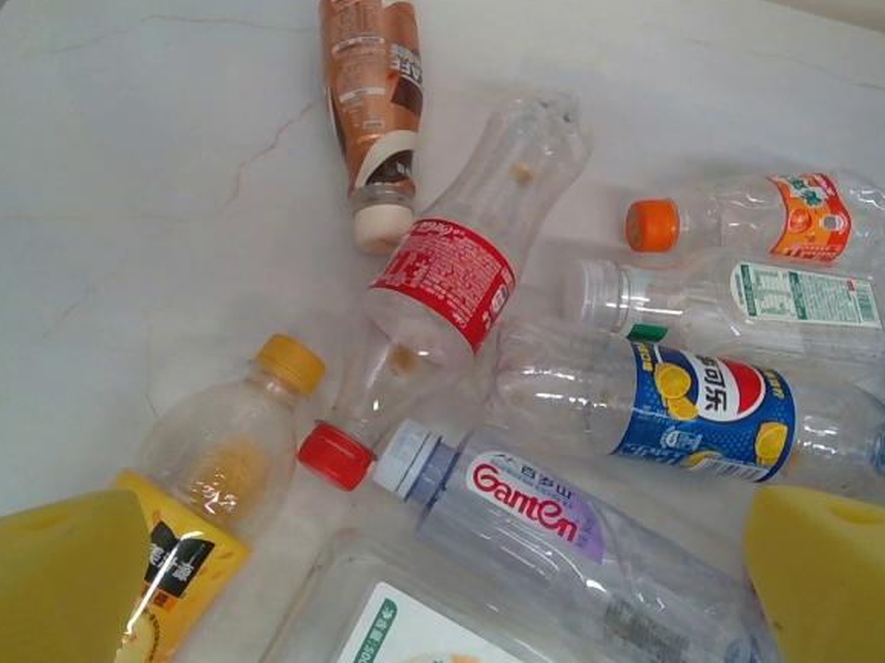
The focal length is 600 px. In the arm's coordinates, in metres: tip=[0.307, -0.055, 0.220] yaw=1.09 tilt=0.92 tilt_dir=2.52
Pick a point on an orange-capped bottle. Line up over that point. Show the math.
Orange-capped bottle: at (772, 216)
Going straight down, the gripper lands at: (376, 561)
Error right in the picture ~ 0.208 m
Error up in the picture ~ 0.170 m
Picture right, in the arm's axes = (cos(yaw), sin(yaw)) = (cos(1.09), sin(1.09)) = (0.462, 0.887)
Picture up, in the arm's axes = (-sin(yaw), cos(yaw)) = (-0.887, 0.462)
Move = error right * picture right + error up * picture up = 0.208 * (0.462, 0.887) + 0.170 * (-0.887, 0.462) = (-0.055, 0.263) m
Goal = tip + move = (0.307, -0.055) + (-0.055, 0.263) = (0.252, 0.208) m
Length of the move = sqrt((-0.055)**2 + 0.263**2) = 0.269 m
Lined up already (within 0.02 m)? 0.269 >= 0.02, so no
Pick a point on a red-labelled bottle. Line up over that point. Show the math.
Red-labelled bottle: at (443, 273)
Going straight down, the gripper lands at: (376, 561)
Error right in the picture ~ 0.025 m
Error up in the picture ~ 0.120 m
Picture right, in the arm's axes = (cos(yaw), sin(yaw)) = (cos(1.09), sin(1.09)) = (0.462, 0.887)
Picture up, in the arm's axes = (-sin(yaw), cos(yaw)) = (-0.887, 0.462)
Move = error right * picture right + error up * picture up = 0.025 * (0.462, 0.887) + 0.120 * (-0.887, 0.462) = (-0.095, 0.078) m
Goal = tip + move = (0.307, -0.055) + (-0.095, 0.078) = (0.212, 0.023) m
Length of the move = sqrt((-0.095)**2 + 0.078**2) = 0.123 m
Lined up already (within 0.02 m)? 0.123 >= 0.02, so no
